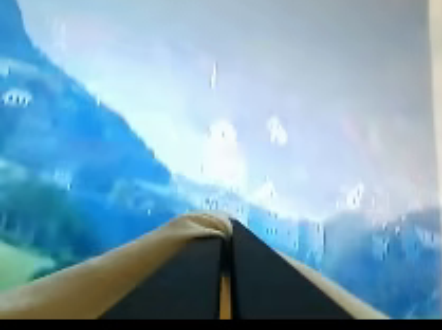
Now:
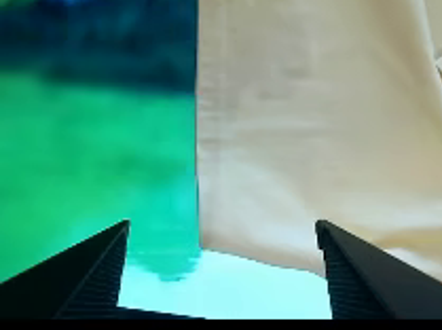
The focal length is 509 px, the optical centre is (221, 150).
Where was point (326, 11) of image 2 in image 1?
out of view
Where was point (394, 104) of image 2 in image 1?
out of view
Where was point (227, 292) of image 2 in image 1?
out of view
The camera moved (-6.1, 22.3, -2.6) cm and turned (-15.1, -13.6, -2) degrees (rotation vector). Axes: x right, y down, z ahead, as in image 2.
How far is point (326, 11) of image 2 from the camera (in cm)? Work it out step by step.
In image 1: out of view, so can't triangulate
Estimated depth ≈ 37.3 cm
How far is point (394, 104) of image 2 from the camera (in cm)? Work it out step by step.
In image 1: out of view, so can't triangulate
Estimated depth ≈ 37.1 cm
